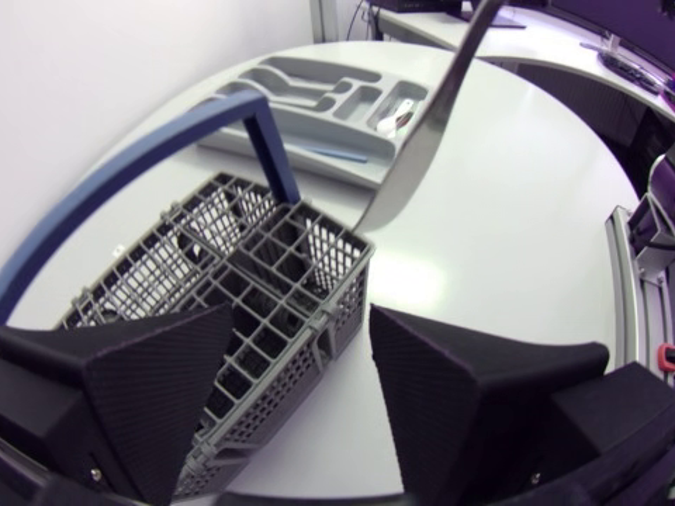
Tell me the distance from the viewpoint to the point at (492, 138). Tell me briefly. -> The point at (492, 138) lies at roughly 45.1 centimeters from the camera.
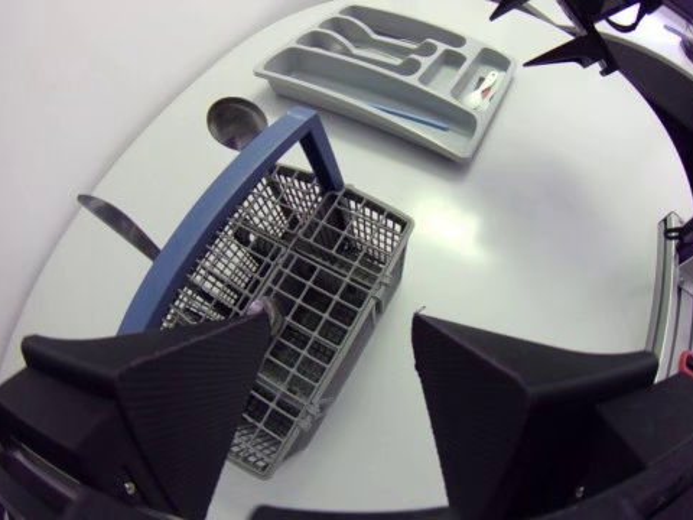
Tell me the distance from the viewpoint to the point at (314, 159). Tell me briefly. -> The point at (314, 159) lies at roughly 21.7 centimeters from the camera.
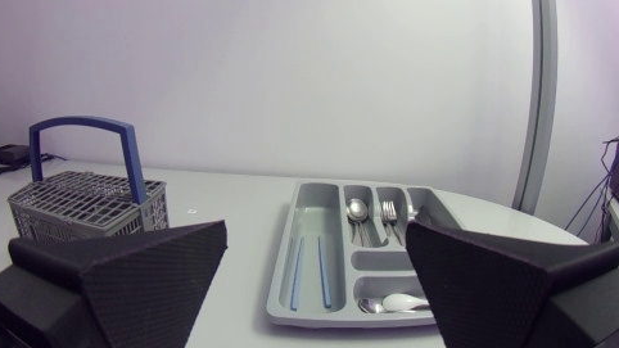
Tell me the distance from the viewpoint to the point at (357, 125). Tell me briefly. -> The point at (357, 125) lies at roughly 78.2 centimeters from the camera.
